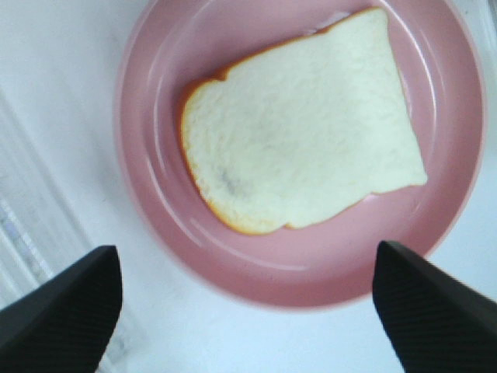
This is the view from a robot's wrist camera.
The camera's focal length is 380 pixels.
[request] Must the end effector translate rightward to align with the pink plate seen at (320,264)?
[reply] Yes
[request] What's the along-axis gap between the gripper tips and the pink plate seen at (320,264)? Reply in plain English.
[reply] Looking down the gripper's axis, the fingertips are behind the pink plate seen at (320,264) by 0.101 meters.
